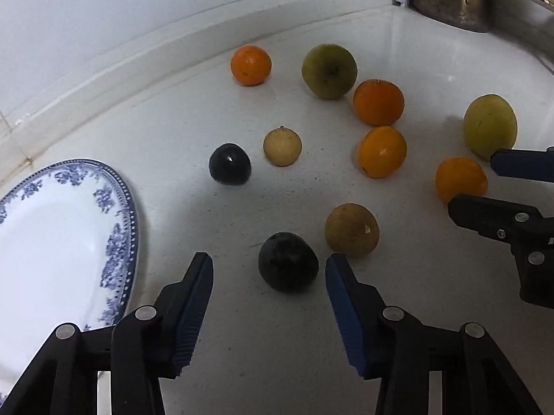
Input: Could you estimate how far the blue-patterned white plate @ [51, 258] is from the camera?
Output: 15.5cm
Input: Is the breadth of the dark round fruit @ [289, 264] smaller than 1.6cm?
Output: No
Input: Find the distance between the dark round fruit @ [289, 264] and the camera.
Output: 12.3cm
